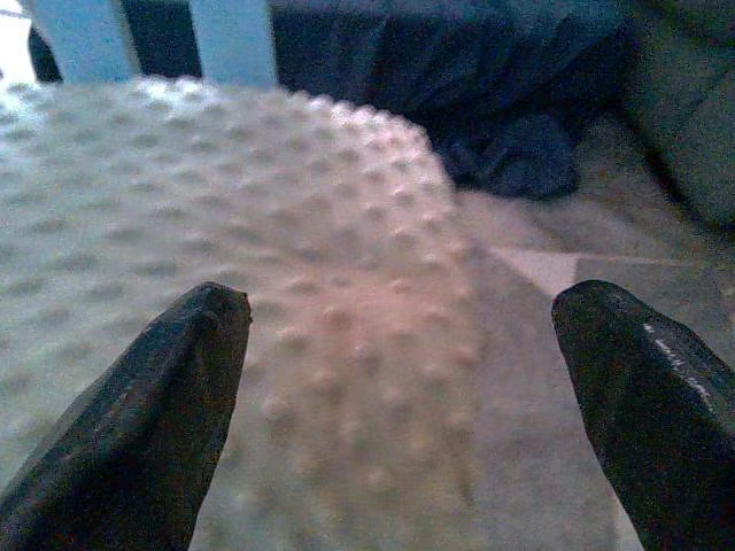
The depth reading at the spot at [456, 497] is 14.2 centimeters.
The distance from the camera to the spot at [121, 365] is 6.7 centimeters.
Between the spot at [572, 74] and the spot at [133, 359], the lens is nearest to the spot at [133, 359].
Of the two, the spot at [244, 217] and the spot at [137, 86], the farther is the spot at [137, 86].
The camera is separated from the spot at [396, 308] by 16.9 centimeters.
